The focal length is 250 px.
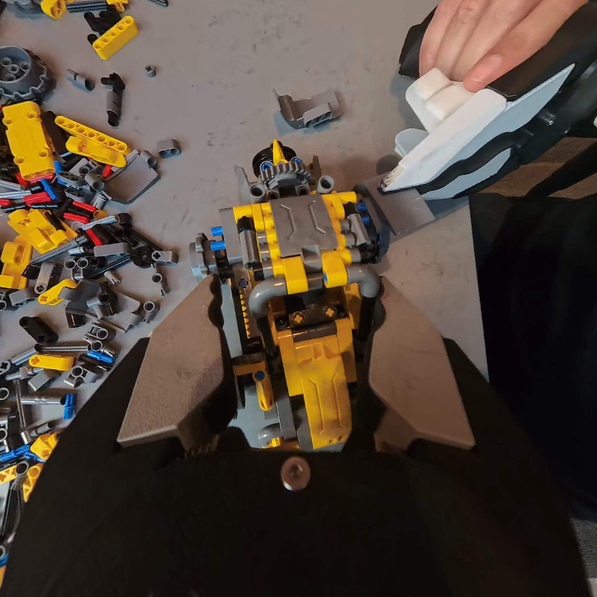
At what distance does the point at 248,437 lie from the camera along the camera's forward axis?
0.175 m

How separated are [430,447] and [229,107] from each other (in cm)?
25.4

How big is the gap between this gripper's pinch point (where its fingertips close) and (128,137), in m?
0.177

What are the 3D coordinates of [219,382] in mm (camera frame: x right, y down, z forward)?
(-23, 24, 72)

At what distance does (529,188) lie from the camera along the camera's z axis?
3.223 feet

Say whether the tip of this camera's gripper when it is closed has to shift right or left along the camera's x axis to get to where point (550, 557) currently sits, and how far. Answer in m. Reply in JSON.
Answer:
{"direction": "right", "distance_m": 0.043}

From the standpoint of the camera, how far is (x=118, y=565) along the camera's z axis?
1.54 inches

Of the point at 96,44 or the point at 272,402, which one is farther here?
the point at 96,44

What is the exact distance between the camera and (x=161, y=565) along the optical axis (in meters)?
0.039

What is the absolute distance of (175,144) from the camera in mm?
189

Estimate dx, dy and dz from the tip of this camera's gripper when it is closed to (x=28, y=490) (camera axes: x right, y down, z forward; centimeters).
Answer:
(-17.1, 13.7, 0.7)

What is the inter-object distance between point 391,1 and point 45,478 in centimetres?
37.5

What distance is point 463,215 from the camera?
0.204 m

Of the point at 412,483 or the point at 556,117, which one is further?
the point at 556,117

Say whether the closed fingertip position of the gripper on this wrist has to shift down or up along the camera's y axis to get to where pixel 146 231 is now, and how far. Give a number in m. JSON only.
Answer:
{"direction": "up", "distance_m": 0.035}

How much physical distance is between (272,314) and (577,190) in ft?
4.749

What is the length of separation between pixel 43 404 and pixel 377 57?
371mm

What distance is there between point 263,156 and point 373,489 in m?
0.181

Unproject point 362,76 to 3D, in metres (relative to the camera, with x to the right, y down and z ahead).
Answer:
(0.054, -0.189, 0.214)

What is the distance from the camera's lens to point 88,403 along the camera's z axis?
0.067m

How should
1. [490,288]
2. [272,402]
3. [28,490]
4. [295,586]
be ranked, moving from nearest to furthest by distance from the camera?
1. [295,586]
2. [272,402]
3. [28,490]
4. [490,288]

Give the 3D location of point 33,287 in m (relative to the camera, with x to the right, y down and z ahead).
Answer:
(-0.184, -0.008, 0.174)

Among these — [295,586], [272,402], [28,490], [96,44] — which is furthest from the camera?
[96,44]

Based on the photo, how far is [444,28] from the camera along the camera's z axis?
0.156 metres

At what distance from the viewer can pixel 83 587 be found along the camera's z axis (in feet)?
0.122

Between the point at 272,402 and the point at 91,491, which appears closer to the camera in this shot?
the point at 91,491

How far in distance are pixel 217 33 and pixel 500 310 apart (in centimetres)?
38.3
